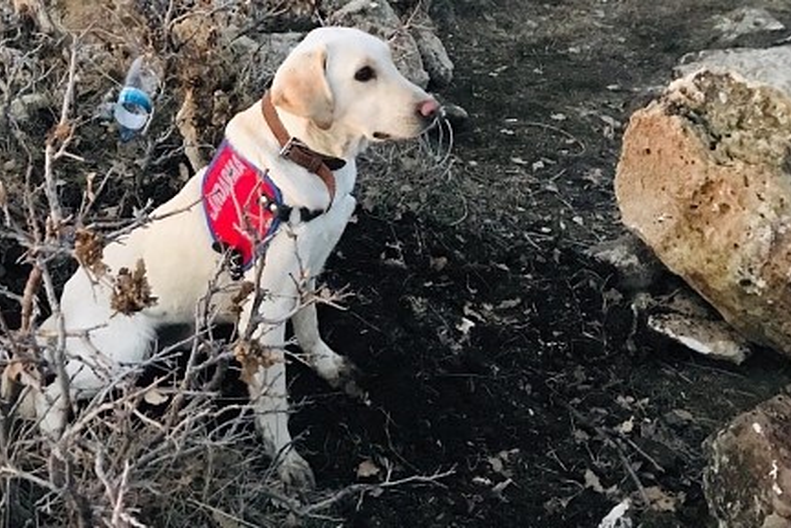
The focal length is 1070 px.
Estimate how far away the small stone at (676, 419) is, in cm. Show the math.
Edges: (663, 418), (693, 418)
Physical size ≈ 11.0 cm
Apparent size = 693 − 663 = 30 px
Distance = focal length × physical size ÷ apparent size = 1070 × 11.0 ÷ 30 = 392.3 cm
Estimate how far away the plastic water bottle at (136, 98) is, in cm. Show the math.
Edges: (148, 70), (122, 139)
Physical size ≈ 28.3 cm
Apparent size = √((148 − 122)² + (139 − 70)²) = 74 px
Distance = focal length × physical size ÷ apparent size = 1070 × 28.3 ÷ 74 = 409.2 cm
